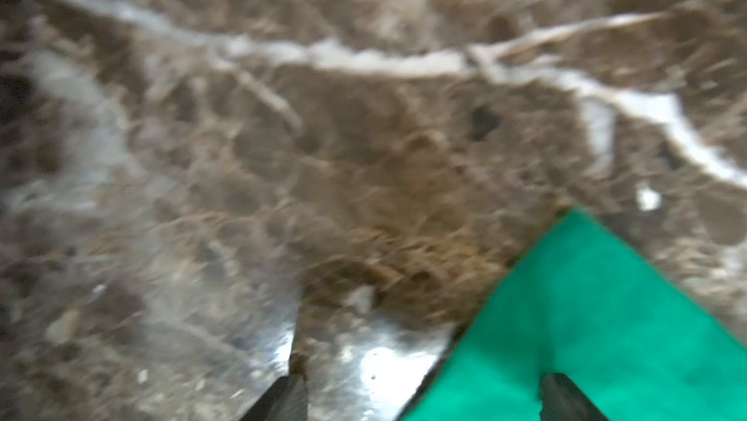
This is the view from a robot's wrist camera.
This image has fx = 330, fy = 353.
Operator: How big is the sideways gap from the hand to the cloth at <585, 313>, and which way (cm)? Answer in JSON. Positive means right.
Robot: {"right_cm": 4.8}
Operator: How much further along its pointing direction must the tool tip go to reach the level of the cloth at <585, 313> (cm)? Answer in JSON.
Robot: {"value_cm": 0.9}
